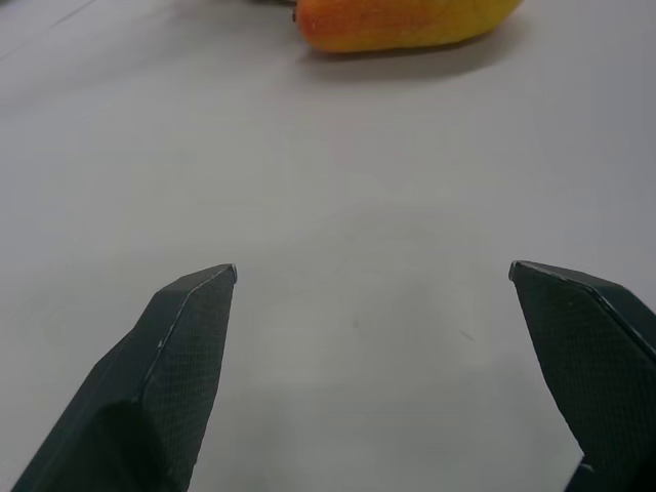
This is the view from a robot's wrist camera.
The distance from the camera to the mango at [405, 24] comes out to 19.0 centimetres.
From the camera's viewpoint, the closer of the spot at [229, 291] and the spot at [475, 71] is the spot at [229, 291].
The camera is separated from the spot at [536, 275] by 9.1 centimetres.
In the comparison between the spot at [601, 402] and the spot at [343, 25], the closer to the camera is the spot at [601, 402].
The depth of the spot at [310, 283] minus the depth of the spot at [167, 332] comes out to 8.3 centimetres.
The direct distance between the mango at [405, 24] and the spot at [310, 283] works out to 13.4 centimetres.
